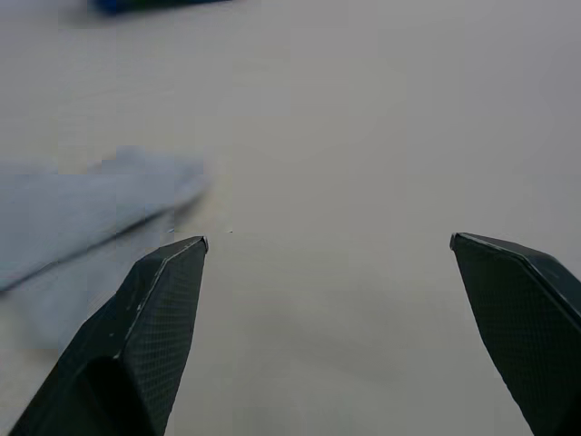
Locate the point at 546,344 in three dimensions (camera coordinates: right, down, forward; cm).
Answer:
(4.6, 2.3, 6.3)

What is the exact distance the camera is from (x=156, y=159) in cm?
22.7

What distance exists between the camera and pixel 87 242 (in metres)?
0.184

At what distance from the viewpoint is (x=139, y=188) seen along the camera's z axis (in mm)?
209

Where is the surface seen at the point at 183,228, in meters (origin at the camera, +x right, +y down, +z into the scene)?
(-0.057, 0.006, 0.191)

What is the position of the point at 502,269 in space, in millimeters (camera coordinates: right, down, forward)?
(46, 11, 77)

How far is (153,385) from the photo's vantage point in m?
0.064

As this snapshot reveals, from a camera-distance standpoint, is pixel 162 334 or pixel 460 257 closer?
pixel 162 334

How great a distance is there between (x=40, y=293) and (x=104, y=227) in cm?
4.3

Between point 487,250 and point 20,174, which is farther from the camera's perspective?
point 20,174

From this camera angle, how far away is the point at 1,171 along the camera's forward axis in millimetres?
240

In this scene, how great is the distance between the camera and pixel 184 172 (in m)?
0.216

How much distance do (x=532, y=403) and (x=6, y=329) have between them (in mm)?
191

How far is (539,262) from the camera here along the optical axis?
70 millimetres

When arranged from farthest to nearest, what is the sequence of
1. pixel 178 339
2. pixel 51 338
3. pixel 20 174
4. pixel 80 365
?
pixel 20 174, pixel 51 338, pixel 178 339, pixel 80 365

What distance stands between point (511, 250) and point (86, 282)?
174 mm

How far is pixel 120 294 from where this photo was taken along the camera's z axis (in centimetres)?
6.6

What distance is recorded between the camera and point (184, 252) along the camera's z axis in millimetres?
84

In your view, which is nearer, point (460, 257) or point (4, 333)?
point (460, 257)

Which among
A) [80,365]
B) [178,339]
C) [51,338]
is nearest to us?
[80,365]

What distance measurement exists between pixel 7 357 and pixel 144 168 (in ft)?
0.393

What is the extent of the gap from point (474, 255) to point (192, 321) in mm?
73

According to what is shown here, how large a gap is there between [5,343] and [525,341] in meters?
0.186
